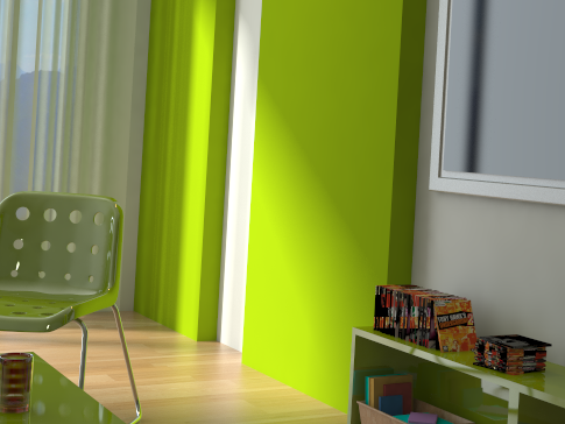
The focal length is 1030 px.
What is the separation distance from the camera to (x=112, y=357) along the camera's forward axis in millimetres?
4606

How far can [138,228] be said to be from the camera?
5793mm

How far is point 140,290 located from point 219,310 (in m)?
0.82

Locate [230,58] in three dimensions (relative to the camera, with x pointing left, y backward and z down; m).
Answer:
(0.25, -4.99, -0.74)

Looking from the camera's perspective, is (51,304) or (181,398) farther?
(181,398)

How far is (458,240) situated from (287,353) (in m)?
1.11

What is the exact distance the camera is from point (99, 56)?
18.0ft

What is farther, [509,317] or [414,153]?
[414,153]

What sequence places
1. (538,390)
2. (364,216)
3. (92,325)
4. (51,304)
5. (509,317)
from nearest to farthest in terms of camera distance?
(538,390)
(509,317)
(51,304)
(364,216)
(92,325)

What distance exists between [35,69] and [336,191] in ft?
6.97

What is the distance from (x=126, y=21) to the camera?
18.1 ft

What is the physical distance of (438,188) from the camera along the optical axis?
11.3 ft

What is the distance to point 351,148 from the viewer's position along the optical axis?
3812 millimetres

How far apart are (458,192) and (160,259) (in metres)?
2.47

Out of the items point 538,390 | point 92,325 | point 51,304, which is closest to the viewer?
point 538,390

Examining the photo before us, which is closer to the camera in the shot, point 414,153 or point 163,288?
point 414,153

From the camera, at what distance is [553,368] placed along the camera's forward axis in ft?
9.58

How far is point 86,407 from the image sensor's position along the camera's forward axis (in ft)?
7.93

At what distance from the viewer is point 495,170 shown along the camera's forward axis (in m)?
3.18

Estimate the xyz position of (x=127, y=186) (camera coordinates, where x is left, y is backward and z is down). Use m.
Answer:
(0.85, -5.74, -0.14)

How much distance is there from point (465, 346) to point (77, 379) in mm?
1732

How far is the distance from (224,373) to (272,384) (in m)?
0.26

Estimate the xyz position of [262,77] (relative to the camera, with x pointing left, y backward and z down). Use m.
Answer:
(0.09, -4.47, -0.58)
